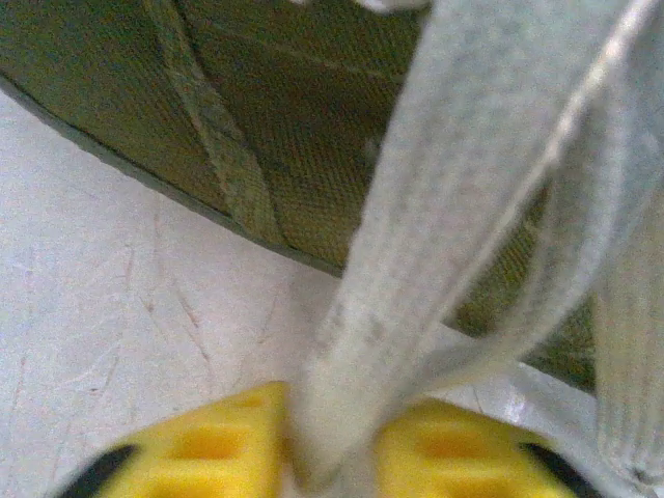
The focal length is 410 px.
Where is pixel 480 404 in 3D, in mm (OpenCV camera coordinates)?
(37, 37, 96)

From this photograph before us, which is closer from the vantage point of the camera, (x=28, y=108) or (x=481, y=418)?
(x=481, y=418)

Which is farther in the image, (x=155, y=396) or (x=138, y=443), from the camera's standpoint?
(x=155, y=396)

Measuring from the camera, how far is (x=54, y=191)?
103mm

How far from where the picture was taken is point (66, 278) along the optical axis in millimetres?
102

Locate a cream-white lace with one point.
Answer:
(446, 218)

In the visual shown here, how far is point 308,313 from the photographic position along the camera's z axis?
99mm

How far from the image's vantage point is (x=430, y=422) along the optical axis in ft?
0.233

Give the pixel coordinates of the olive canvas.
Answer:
[280, 114]

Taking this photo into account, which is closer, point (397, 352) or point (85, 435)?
point (397, 352)

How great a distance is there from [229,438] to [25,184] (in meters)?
0.085

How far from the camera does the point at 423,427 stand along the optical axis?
70 mm

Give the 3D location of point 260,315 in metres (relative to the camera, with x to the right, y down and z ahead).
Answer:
(-0.016, 0.016, 0.100)

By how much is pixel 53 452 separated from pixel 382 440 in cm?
8.5

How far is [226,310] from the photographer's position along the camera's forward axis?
3.94 inches

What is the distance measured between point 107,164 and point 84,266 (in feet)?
0.086

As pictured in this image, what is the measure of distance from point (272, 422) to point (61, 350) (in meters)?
0.064

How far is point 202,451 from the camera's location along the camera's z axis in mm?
73

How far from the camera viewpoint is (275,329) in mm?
99
